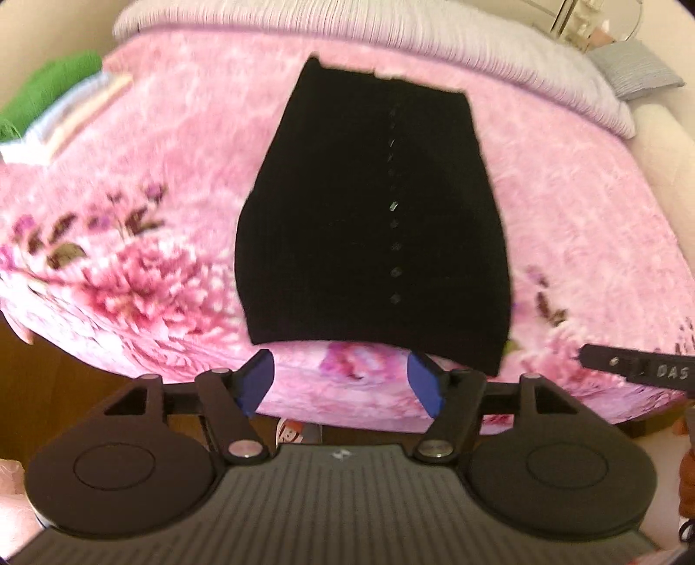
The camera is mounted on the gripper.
So how far away from us is the pink floral bed at [565, 209] in this picture? Tell me briefly. Answer: That's 56.2 centimetres.
Depth of point [607, 275] from the viewer? Tell me briefly. Answer: That's 48.5 centimetres.
How far away does point [605, 211] sit from the point where this was shot? Tell me briefly. Answer: Roughly 59.4 centimetres from the viewpoint.
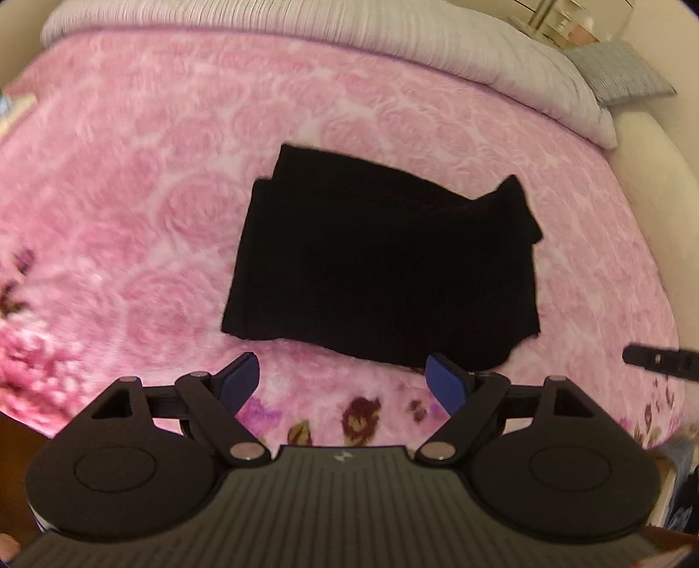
So how far away from us is point [137, 77] in this picture? Tell me briefly. Answer: That's 49.3 centimetres.
Depth of the black garment at [380, 271] from the viewer? Tell me briefly. Answer: That's 36.2 centimetres.
How far away does the pink rose-patterned blanket at [130, 196] sit from the point where this was shot? Tell me briefly. Answer: Roughly 37.4 centimetres from the viewpoint.
